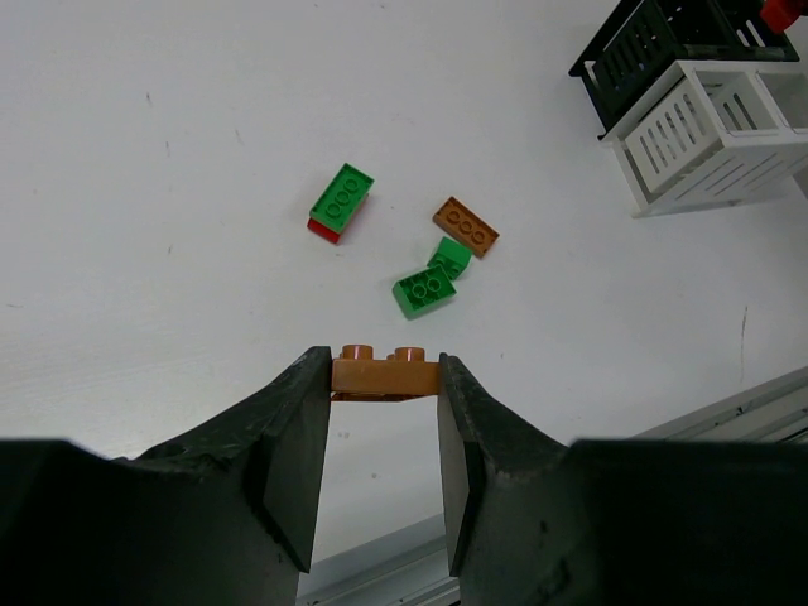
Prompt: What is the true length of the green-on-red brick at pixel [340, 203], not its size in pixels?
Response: 72 millimeters

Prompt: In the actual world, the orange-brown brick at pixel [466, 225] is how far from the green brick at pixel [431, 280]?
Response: 85 millimeters

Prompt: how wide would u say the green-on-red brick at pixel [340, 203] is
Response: 32 millimeters

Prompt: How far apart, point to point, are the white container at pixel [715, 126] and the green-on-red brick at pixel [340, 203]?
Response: 362 millimeters

